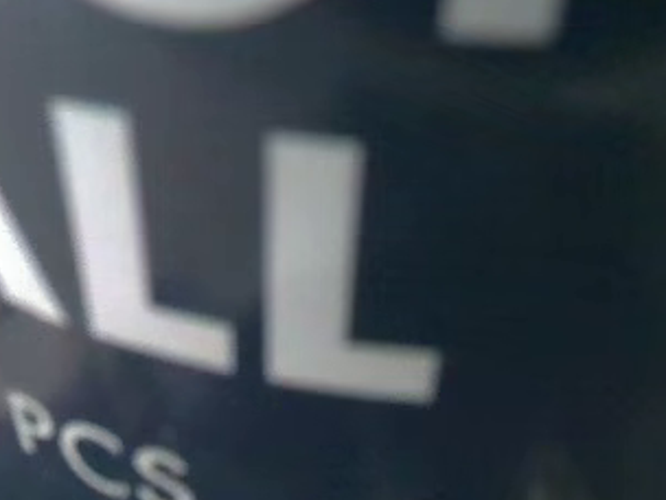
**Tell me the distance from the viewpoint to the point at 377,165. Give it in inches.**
Estimated at 1.5 in.

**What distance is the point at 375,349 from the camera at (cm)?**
Around 4.3 cm.

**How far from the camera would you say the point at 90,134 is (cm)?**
4.1 cm, roughly.

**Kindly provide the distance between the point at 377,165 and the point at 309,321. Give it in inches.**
Best guess: 0.4 in.

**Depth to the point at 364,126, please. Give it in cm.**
It's 3.8 cm away.

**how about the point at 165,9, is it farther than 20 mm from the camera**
Yes

